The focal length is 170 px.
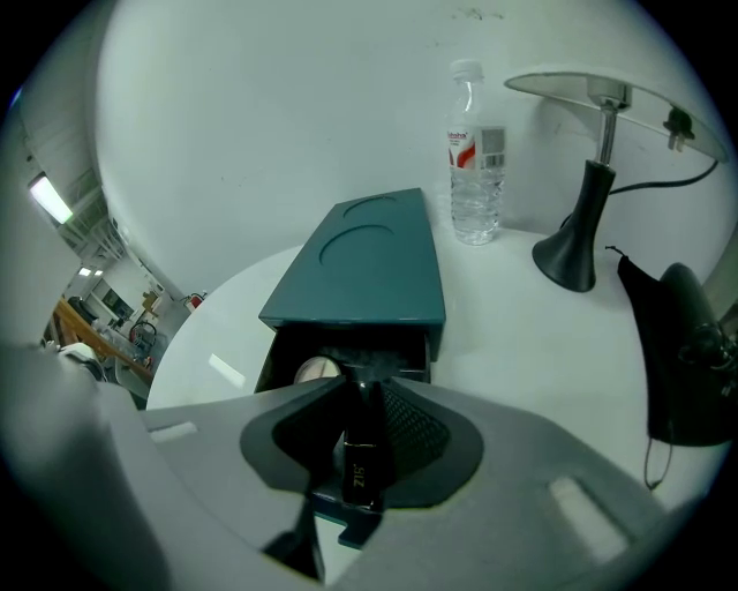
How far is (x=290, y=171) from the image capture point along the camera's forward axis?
27.4cm

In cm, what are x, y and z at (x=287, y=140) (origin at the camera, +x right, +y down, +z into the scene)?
(-13.1, -25.7, 22.8)

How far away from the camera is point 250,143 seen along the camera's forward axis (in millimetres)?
240

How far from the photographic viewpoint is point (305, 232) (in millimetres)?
376

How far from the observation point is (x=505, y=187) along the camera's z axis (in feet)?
0.620

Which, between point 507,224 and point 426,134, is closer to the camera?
point 426,134

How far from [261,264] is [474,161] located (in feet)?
1.432

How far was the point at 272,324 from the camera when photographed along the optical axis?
0.143 m

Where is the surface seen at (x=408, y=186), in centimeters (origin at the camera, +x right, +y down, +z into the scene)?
(6.9, -16.1, 24.2)

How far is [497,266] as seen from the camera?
18.8 centimetres

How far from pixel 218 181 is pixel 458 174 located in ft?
1.740

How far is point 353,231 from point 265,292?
0.203 metres

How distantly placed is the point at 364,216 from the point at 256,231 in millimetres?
369

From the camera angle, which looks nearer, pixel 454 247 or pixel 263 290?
pixel 454 247

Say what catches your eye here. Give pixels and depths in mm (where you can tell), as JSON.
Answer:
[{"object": "black makeup tube", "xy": [361, 446]}, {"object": "desk lamp", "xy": [585, 196]}, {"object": "round compact", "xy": [317, 369], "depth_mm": 145}, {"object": "water bottle", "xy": [473, 155]}]

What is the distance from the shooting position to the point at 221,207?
390mm

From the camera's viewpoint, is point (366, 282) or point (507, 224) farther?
point (507, 224)

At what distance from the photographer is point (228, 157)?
26.9cm
